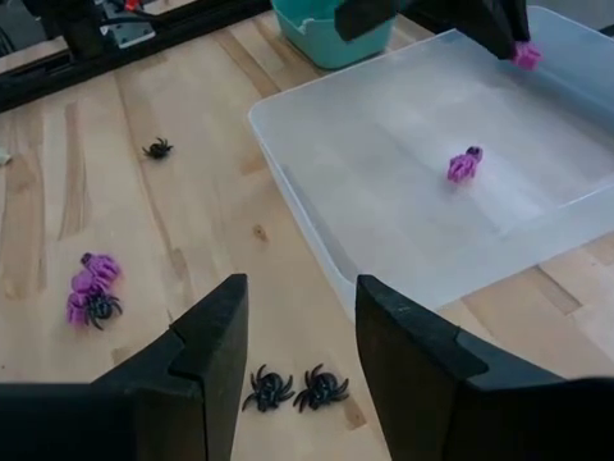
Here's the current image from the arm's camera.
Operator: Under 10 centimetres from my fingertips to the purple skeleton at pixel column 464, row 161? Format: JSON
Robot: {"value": false}
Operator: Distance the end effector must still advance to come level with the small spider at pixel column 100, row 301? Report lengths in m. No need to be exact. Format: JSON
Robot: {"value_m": 0.16}
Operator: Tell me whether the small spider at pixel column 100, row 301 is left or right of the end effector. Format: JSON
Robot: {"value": "left"}
